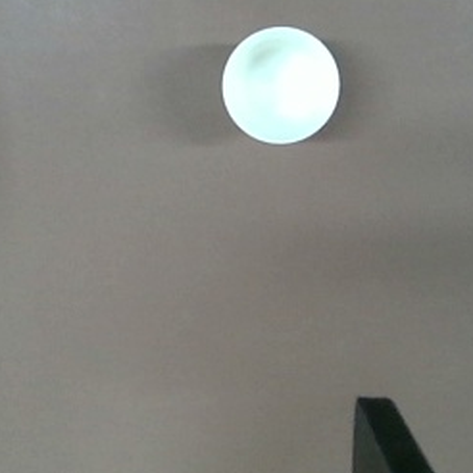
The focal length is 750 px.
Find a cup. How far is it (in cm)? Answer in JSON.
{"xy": [279, 75], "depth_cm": 52.4}
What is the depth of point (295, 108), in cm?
51.8
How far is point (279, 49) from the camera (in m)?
0.51
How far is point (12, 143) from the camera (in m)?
0.60
